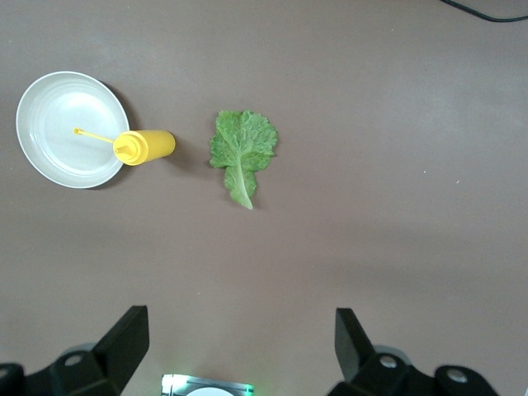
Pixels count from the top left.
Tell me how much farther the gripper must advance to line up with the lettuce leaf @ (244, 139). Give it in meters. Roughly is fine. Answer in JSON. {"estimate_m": 0.41}
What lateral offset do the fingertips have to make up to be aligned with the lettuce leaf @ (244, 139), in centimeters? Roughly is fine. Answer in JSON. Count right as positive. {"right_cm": -2}
